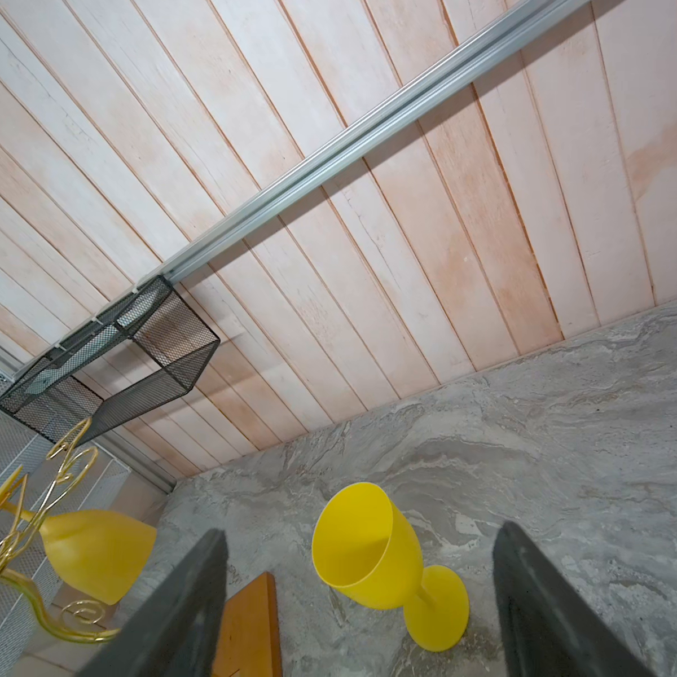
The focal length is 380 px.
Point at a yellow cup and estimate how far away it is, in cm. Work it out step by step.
Pixel: (349, 558)
Edge pixels: (326, 505), (450, 646)
Size in the image = √((450 − 326)² + (646 − 505)²) = 188 px
True size ≈ 18.8 cm
Distance = focal length × true size ÷ size in the image = 380 × 18.8 ÷ 188 = 38.0 cm
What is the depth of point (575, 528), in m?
0.388
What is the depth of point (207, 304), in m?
0.641
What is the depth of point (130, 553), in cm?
44.8
